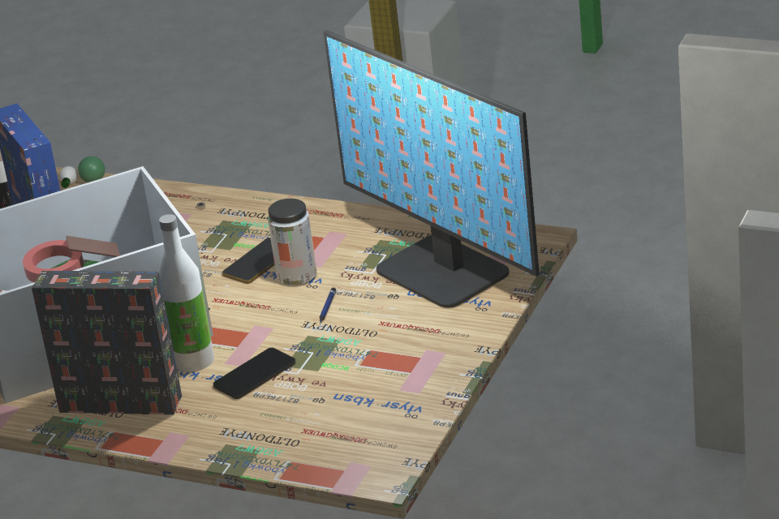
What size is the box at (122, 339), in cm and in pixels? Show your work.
Real size ≈ 22.4 cm
Endpoints: (46, 354), (169, 331)
Size in pixels = √((169 - 46)² + (354 - 331)²) = 125 px
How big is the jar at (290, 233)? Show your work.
Real size ≈ 16.8 cm
Endpoints: (285, 198), (298, 285)
Size in pixels = √((298 - 285)² + (285 - 198)²) = 88 px
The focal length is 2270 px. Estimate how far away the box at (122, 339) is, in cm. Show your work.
Distance from the camera = focal length × real size / size in pixels = 2270 × 22.4 / 125 = 406.8 cm
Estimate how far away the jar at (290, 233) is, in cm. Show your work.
Distance from the camera = focal length × real size / size in pixels = 2270 × 16.8 / 88 = 433.4 cm
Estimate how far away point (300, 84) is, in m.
6.66
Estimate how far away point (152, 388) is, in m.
3.97
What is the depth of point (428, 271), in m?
4.29
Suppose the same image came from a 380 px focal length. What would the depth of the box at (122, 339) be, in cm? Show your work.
Distance from the camera = focal length × real size / size in pixels = 380 × 22.4 / 125 = 68.1 cm
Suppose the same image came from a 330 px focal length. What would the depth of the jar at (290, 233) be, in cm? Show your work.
Distance from the camera = focal length × real size / size in pixels = 330 × 16.8 / 88 = 63.0 cm
